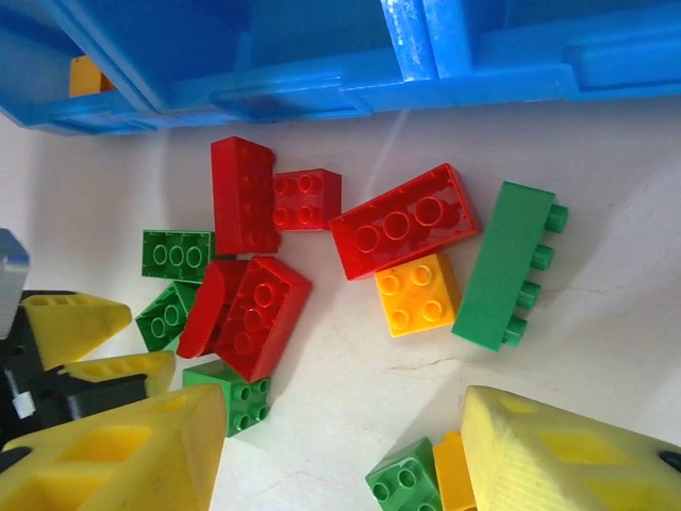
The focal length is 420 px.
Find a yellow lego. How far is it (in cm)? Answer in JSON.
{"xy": [419, 292], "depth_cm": 18.7}
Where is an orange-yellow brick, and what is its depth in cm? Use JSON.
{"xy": [450, 458], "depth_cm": 18.1}
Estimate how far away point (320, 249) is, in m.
0.235
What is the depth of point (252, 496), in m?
0.260
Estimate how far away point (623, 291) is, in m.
0.165
